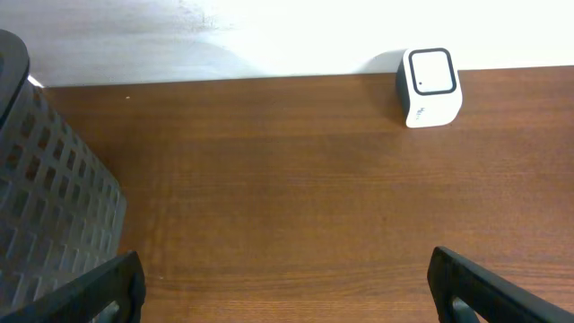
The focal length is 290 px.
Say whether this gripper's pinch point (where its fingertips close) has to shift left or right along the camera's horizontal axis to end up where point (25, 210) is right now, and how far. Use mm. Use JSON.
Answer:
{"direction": "left", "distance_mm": 249}

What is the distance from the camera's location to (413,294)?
40.9 cm

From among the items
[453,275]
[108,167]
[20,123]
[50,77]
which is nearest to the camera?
[453,275]

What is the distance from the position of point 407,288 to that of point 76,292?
0.435 m

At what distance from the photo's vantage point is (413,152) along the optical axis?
1.703 ft

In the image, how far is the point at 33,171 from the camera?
28.3 centimetres

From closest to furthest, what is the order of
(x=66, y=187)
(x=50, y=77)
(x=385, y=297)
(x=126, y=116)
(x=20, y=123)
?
(x=20, y=123) → (x=66, y=187) → (x=385, y=297) → (x=126, y=116) → (x=50, y=77)

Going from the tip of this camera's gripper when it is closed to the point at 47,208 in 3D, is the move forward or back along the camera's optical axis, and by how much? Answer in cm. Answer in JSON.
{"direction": "forward", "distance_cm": 20.6}

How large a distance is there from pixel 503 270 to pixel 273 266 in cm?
33.6

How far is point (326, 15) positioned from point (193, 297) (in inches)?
19.75

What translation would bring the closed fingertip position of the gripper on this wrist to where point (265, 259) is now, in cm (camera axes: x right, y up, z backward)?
(-3.5, -11.4, -34.8)

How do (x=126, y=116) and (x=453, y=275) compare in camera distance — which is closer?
(x=453, y=275)

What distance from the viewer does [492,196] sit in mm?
472

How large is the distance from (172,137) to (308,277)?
360 mm

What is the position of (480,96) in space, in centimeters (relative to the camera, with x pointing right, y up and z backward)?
(38.0, 13.1, -57.2)

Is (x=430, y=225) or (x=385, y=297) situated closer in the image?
(x=385, y=297)

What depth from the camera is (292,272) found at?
0.433 metres

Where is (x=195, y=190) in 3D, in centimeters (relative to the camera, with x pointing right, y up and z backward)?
(-16.1, -4.9, -50.5)

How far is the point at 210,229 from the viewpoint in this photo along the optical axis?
0.471 metres

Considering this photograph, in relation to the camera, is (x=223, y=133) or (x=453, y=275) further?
(x=223, y=133)

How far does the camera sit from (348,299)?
16.17 inches

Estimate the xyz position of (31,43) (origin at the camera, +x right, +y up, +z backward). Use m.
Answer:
(-0.497, 0.230, -0.558)

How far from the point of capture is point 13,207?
10.23 inches

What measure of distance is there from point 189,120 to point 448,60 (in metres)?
0.494

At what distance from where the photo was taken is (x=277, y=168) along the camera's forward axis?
51.8 centimetres

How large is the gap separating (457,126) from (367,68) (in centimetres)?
21.0

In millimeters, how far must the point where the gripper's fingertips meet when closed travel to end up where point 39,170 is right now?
320
